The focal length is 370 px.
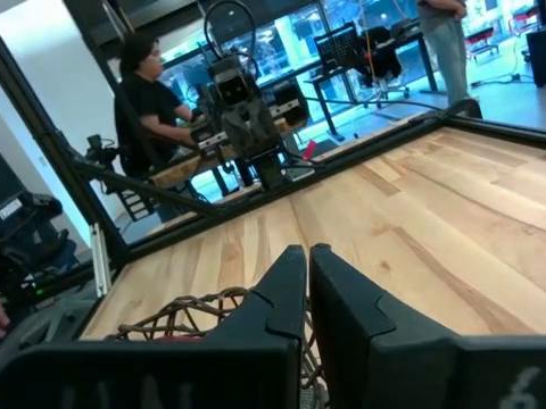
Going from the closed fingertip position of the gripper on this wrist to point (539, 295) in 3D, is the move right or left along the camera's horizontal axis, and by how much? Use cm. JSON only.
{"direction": "right", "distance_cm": 20.5}

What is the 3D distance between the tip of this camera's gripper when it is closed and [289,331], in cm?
4.9

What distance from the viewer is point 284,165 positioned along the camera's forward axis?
0.812 metres

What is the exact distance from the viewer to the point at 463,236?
406 millimetres

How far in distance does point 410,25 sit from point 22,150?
4.700 m

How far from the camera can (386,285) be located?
1.265 ft

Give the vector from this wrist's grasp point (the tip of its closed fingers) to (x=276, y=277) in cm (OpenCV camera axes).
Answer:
(-1.2, -0.2, -2.5)

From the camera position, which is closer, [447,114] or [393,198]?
[393,198]

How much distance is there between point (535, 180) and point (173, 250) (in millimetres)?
621

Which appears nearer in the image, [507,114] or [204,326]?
[204,326]

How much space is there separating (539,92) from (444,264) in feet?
12.484

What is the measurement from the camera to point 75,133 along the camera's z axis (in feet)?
15.978

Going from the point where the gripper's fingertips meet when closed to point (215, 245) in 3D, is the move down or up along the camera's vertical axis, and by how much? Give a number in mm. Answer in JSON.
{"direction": "down", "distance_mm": 58}

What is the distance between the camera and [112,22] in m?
4.966

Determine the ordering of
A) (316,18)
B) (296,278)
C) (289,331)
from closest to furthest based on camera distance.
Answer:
(289,331) → (296,278) → (316,18)

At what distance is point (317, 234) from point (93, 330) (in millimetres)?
378

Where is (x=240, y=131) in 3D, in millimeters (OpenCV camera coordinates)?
(-53, -120, 610)

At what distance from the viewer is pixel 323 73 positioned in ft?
14.733

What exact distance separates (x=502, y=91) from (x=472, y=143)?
3.807m

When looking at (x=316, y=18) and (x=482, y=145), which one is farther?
(x=316, y=18)

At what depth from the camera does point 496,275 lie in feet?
1.099

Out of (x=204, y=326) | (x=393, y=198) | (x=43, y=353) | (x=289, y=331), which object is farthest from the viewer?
(x=393, y=198)

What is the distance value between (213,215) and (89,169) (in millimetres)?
260

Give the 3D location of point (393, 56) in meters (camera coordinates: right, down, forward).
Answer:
(1.476, -1.824, 4.527)

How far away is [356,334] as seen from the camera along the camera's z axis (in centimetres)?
6.7

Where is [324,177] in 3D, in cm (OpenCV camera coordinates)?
(10.8, -5.5, 77.1)

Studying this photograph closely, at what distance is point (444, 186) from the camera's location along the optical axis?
526 mm
